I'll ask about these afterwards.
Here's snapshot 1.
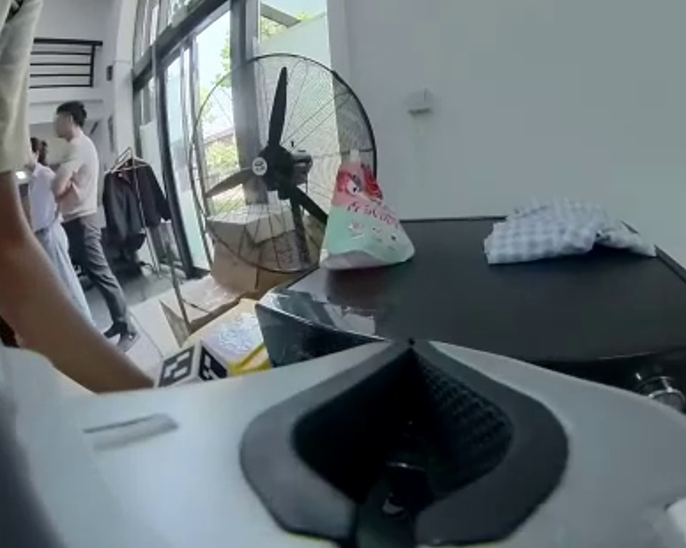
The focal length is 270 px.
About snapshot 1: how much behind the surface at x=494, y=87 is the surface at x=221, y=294 It's 75.5 cm farther away.
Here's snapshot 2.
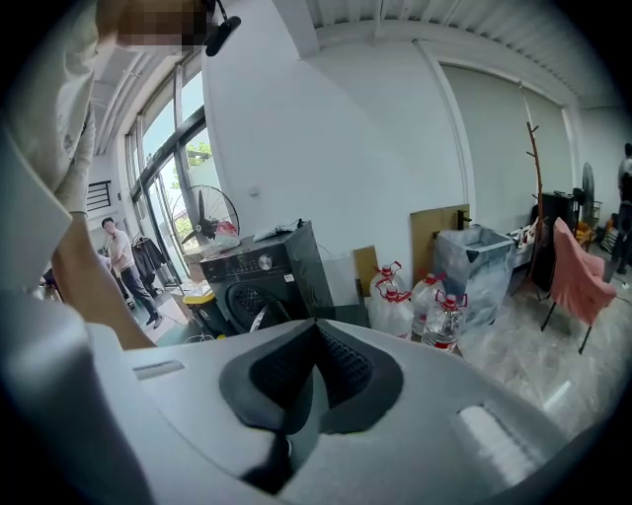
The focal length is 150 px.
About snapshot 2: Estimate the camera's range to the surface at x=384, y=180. Close to 105.8 cm.
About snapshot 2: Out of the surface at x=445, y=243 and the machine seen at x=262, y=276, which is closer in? The closer one is the machine seen at x=262, y=276.
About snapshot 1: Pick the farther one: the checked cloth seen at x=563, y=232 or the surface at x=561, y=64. The surface at x=561, y=64 lies farther out.
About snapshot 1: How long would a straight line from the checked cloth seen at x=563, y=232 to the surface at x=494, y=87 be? Best guess: 65.4 cm.
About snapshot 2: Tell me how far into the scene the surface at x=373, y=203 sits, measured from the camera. Depth: 113.9 cm.
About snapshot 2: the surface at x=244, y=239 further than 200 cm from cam Nope.
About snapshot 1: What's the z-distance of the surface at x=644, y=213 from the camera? The depth is 49.9 cm.
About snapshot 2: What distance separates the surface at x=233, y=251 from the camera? The camera is 72.4 cm from the surface at x=233, y=251.
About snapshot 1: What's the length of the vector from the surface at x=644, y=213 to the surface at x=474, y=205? Somewhere around 59.7 cm.
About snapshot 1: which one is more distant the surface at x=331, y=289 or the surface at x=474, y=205 The surface at x=474, y=205, it's more distant.
